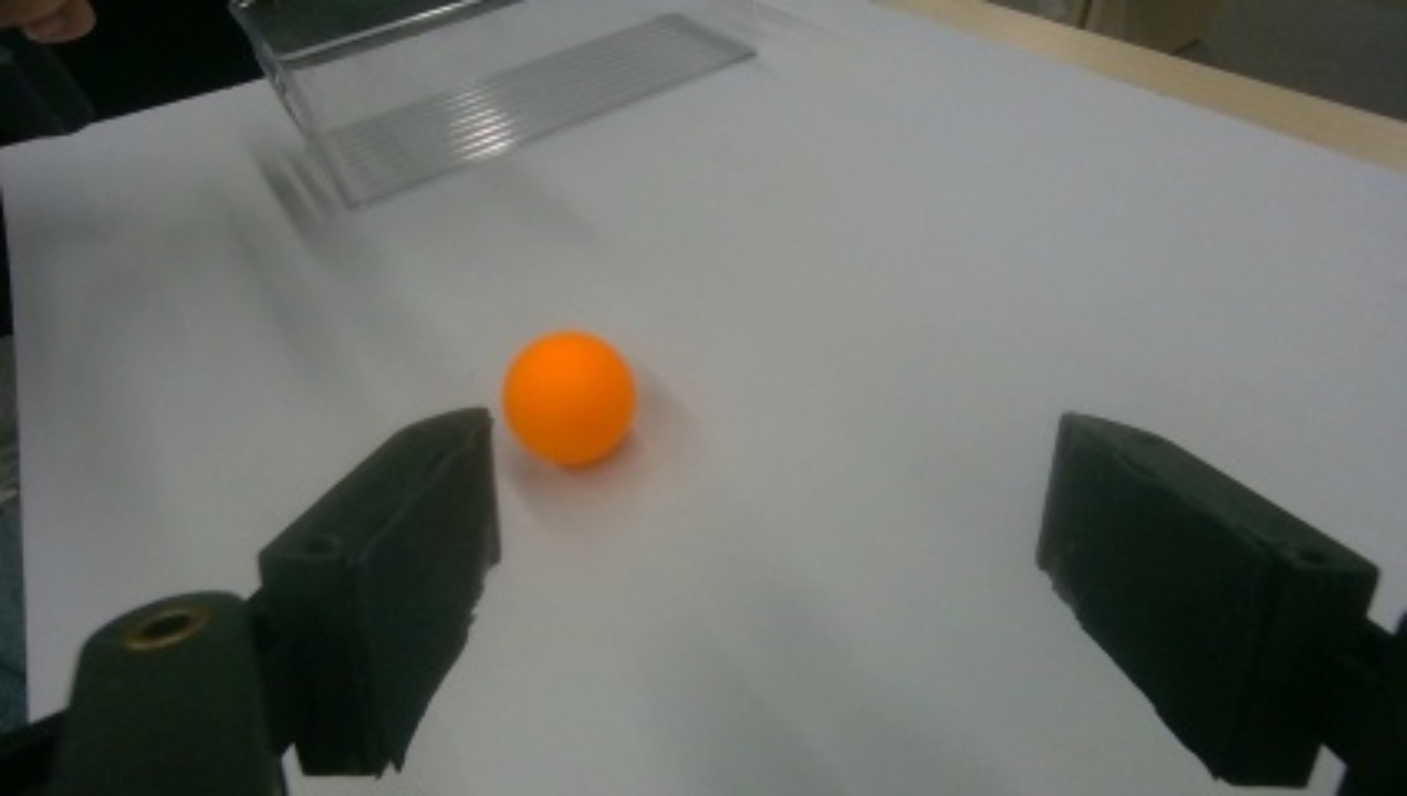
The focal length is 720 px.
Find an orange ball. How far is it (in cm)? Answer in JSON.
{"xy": [569, 383], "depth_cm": 20.7}
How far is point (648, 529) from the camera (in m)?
0.215
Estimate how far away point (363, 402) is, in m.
0.259
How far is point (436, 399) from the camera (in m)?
0.258
